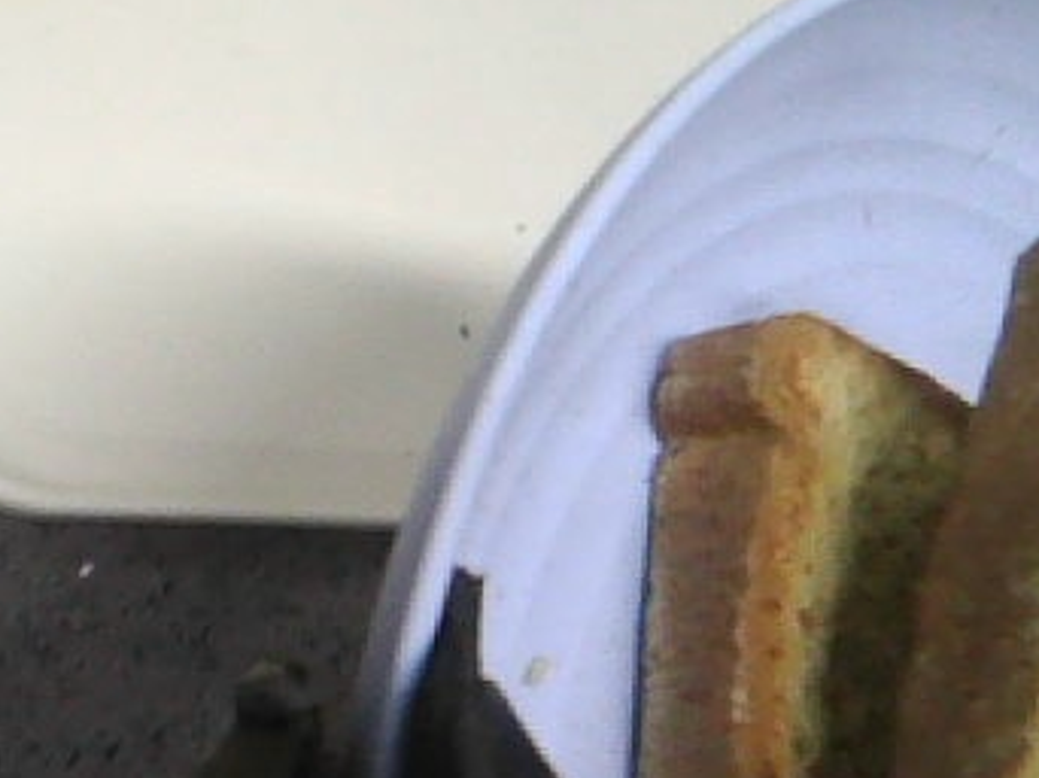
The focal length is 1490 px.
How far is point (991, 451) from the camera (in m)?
0.175
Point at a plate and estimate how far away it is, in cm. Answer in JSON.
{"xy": [861, 162], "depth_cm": 19.3}
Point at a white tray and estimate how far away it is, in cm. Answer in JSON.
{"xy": [226, 126], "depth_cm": 33.0}
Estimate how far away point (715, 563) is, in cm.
17.8
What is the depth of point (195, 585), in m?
0.279
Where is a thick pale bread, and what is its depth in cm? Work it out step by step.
Position in the image: (806, 445)
Edges: (644, 619), (899, 678)
Size in the image = √((899 - 644)² + (678 - 619)²) = 262 px
Physical size ≈ 3.0 cm
Distance = focal length × physical size / size in the image = 1490 × 3.0 / 262 = 17.1 cm
